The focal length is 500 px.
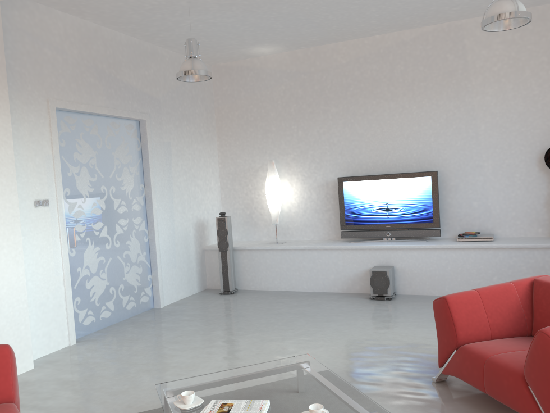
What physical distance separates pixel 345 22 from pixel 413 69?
1211 millimetres

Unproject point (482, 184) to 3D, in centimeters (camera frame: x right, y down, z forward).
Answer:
(272, -29, 650)

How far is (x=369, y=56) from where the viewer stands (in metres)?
6.99

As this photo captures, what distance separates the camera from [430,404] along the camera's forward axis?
3.32 meters

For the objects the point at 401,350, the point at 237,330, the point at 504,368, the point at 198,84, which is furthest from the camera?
the point at 198,84

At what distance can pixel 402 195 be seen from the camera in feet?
22.0

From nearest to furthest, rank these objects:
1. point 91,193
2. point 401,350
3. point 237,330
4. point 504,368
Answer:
point 504,368, point 401,350, point 237,330, point 91,193

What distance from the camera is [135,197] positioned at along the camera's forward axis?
6.37 m

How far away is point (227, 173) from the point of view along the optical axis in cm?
806

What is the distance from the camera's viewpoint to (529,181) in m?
6.27

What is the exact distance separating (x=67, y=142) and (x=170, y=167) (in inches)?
67.9

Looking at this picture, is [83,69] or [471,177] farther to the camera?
[471,177]

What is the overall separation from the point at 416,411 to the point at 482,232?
12.8 ft

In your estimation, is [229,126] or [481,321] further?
[229,126]

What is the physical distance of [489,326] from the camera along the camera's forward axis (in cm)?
342

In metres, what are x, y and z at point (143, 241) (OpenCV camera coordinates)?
(-1.70, 0.46, 6.49)

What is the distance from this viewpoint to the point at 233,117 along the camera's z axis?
794 centimetres

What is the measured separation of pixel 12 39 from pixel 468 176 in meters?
5.50

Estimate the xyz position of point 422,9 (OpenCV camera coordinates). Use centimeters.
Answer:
(177, -236, 597)

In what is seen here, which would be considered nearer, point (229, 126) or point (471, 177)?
point (471, 177)

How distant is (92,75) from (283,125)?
294cm

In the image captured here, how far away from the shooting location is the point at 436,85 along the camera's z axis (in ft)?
21.8

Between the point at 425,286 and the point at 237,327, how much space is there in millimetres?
2506
